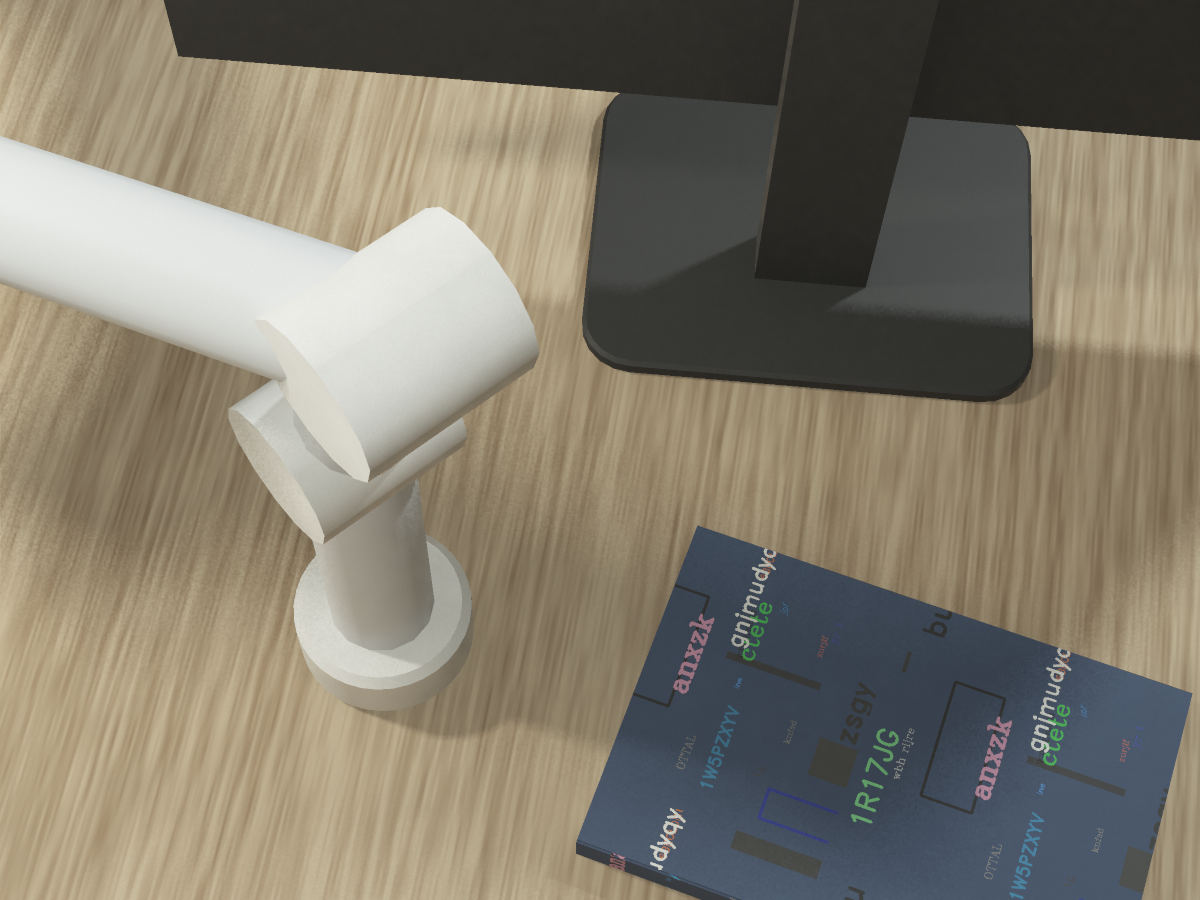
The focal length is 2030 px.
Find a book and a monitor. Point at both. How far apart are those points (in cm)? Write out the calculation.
Book: pixel (874, 749), depth ≈ 88.3 cm
Monitor: pixel (830, 164), depth ≈ 91.3 cm
Offset in the image plane ≈ 25.9 cm
Depth offset = 91.3 − 88.3 = 3.0 cm
Straight-line distance = √(offset in the image plane² + depth offset²) = √(25.9² + 3.0²) = 26.1 cm
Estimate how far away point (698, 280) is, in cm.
100.1
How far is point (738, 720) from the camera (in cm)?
88.8
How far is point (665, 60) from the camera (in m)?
0.900
